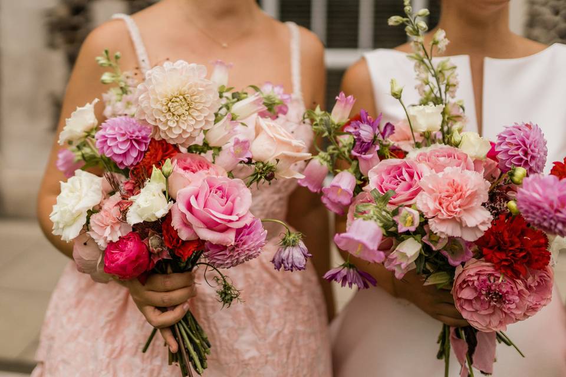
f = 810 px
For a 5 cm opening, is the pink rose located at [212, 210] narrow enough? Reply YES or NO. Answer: NO
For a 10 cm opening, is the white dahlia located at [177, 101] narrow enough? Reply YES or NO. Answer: YES
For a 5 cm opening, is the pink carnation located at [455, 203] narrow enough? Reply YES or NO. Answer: NO
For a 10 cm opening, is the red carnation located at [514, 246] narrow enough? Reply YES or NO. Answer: YES
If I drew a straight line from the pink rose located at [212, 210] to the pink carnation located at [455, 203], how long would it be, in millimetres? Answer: 219 mm
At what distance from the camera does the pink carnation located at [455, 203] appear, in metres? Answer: 0.733 m
